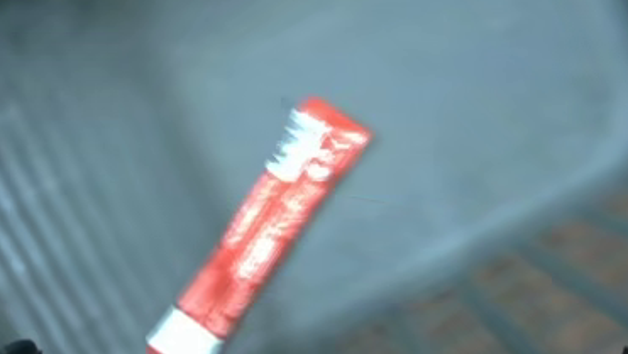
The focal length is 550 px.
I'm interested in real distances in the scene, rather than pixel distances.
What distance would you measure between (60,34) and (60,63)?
0.045 feet

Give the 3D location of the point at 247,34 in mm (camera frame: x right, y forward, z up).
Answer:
(-32, 268, 69)

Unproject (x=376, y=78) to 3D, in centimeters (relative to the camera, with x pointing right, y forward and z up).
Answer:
(3.1, 26.8, 4.8)

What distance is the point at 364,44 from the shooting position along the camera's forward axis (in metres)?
0.267

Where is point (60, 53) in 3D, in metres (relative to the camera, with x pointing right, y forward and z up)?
(-0.123, 0.270, 0.060)

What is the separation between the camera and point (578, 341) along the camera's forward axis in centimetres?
19.1

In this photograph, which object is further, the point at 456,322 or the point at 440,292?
the point at 440,292

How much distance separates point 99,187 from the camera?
0.274m

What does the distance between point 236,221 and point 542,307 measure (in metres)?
0.146

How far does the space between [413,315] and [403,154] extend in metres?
0.077

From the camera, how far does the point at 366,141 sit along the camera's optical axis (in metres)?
0.270

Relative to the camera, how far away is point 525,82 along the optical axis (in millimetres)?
269

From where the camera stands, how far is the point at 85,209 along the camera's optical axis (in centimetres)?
27.5

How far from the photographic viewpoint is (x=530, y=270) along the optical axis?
244mm

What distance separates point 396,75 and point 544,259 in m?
0.111

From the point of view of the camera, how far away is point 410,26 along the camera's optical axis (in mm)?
266

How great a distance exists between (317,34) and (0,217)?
179 millimetres

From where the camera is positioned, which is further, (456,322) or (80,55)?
(80,55)

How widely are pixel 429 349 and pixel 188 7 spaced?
192 mm

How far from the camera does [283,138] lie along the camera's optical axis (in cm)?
27.1
